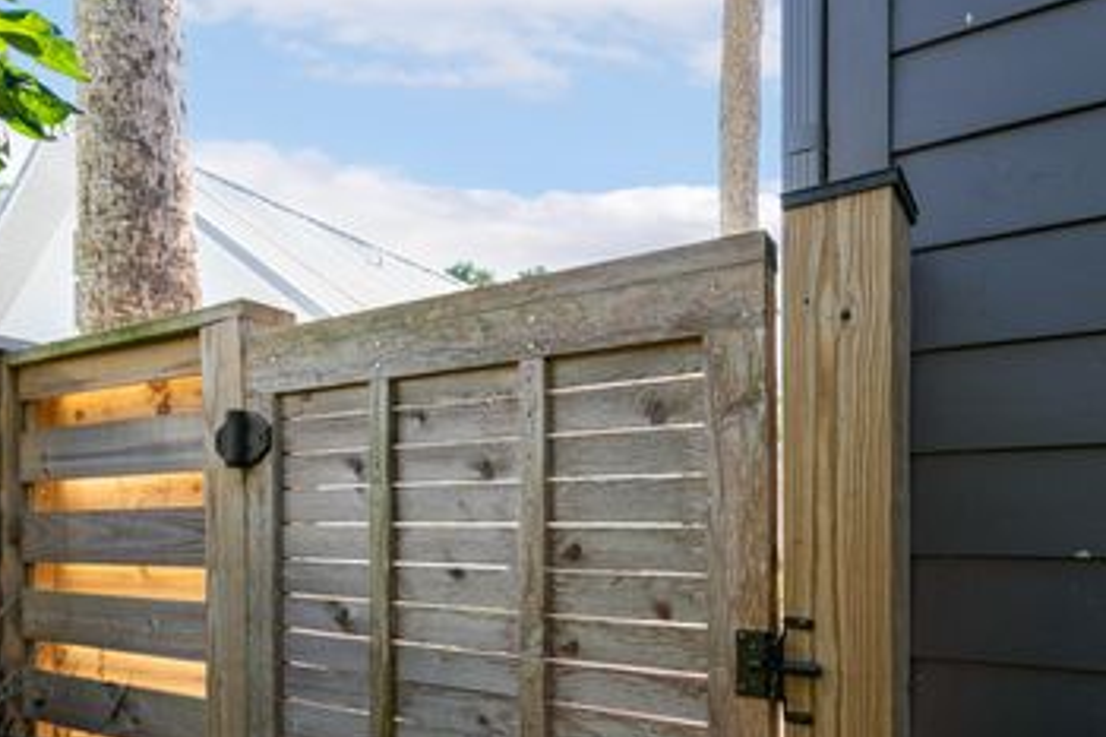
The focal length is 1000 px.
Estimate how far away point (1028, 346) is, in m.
1.591
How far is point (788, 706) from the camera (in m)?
1.507
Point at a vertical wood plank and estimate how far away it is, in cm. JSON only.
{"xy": [225, 656], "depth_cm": 221.6}
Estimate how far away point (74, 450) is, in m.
2.544
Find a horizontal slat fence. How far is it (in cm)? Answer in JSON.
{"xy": [118, 596], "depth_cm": 249.7}
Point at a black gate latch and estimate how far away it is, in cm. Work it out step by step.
Location: (775, 665)
Endpoints: (766, 631), (791, 722)
Apparent span = sqrt((791 - 766)**2 + (722 - 631)**2) = 94 px
Real span ~ 14.4 cm
Distance = focal length * real span / apparent span = 1000 * 14.4 / 94 = 153.2 cm
